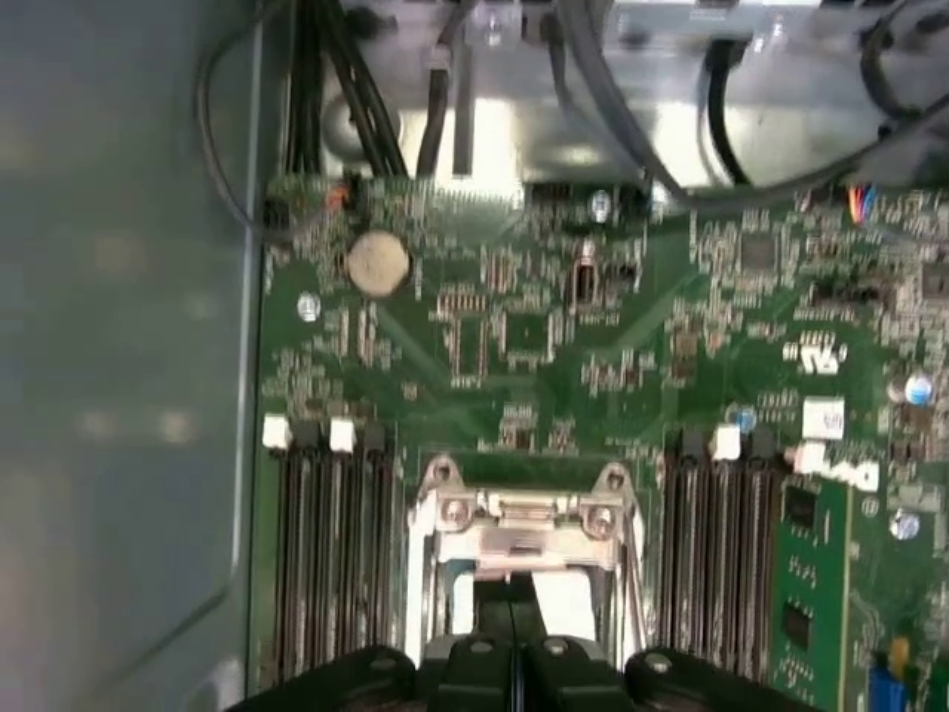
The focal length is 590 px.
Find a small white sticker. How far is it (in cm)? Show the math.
Position in the image: (822, 414)
Edge pixels: (802, 419), (844, 419)
Size in the image = 844 - 802 = 42 px
Real size ≈ 1.3 cm
Distance from the camera = focal length · real size / size in the image = 590 · 1.3 / 42 = 18.3 cm
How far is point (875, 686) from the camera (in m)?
0.183
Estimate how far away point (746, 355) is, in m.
0.189
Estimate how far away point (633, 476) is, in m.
0.190
